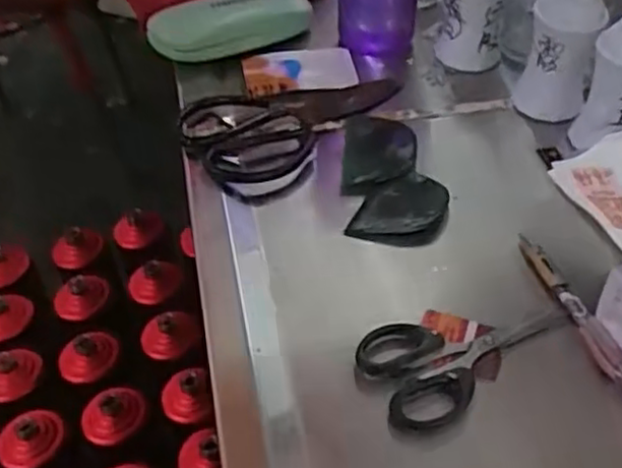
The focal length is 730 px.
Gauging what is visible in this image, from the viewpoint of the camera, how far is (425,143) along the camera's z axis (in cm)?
60.1

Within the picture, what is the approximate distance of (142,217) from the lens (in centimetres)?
110.8

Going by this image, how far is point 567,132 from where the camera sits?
575mm

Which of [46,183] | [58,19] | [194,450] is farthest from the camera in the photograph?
[46,183]

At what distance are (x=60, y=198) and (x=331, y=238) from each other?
1.03 m

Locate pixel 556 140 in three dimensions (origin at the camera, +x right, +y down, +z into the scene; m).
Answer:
(0.199, -0.076, 0.585)

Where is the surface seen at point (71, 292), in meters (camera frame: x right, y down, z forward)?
(-0.324, 0.080, 1.003)

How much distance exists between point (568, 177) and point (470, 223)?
144 mm

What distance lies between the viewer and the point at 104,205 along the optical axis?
1367 millimetres

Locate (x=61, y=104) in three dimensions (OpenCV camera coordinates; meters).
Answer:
(-0.440, -0.229, 1.318)

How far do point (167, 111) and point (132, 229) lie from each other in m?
0.52

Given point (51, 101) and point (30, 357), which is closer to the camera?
point (30, 357)

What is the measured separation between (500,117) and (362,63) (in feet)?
0.44

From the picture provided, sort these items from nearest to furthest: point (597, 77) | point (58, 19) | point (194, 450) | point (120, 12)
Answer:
point (597, 77)
point (194, 450)
point (58, 19)
point (120, 12)

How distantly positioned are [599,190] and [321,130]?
0.23 meters

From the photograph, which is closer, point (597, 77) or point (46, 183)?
point (597, 77)

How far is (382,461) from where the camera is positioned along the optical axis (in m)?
0.38

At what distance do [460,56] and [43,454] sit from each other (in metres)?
0.64

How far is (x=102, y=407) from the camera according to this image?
87.2 centimetres

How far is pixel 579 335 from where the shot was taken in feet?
1.42

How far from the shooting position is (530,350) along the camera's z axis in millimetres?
428

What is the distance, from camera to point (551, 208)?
0.56m

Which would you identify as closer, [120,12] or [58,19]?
[58,19]
